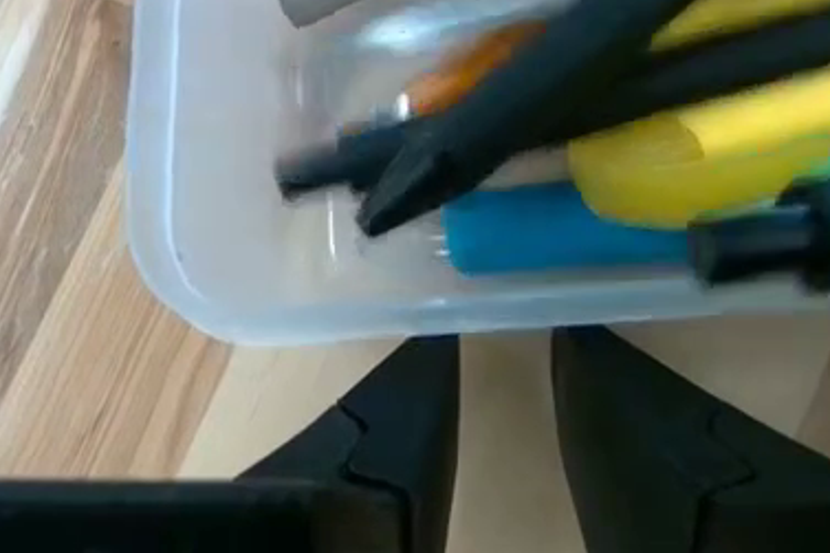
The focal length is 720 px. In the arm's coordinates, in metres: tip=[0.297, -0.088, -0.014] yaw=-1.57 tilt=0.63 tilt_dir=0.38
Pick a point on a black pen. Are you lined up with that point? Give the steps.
Black pen: at (544, 87)
Going straight down, the gripper lands at: (513, 350)
Gap right in the picture: about 0.013 m
Gap up in the picture: about 0.020 m
Picture right, in the arm's axes = (cos(yaw), sin(yaw)) = (cos(-1.57), sin(-1.57)) = (0.001, -1.000)
Picture up, in the arm's axes = (-sin(yaw), cos(yaw)) = (1.000, 0.001)
Move = gap right * picture right + gap up * picture up = 0.013 * (0.001, -1.000) + 0.020 * (1.000, 0.001) = (0.020, -0.013) m
Target = tip + move = (0.297, -0.088) + (0.020, -0.013) = (0.317, -0.101) m
Length of the move = sqrt(0.020^2 + (-0.013)^2) = 0.024 m
Lined up (within 0.02 m)? 0.024 >= 0.02, so no
